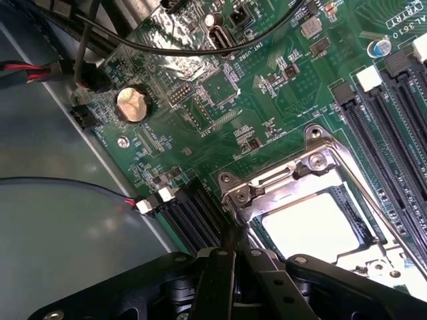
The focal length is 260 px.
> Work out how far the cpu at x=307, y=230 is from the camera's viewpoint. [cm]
About 14.6 centimetres from the camera.
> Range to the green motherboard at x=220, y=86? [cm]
About 13.9 centimetres from the camera.
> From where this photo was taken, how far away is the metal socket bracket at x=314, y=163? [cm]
Maybe 13.3 centimetres.
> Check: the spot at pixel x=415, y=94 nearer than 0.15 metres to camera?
yes
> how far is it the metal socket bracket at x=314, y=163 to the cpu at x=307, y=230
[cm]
It comes to 4.0 centimetres.
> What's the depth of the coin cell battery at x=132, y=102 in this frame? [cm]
Close to 15.2 centimetres.
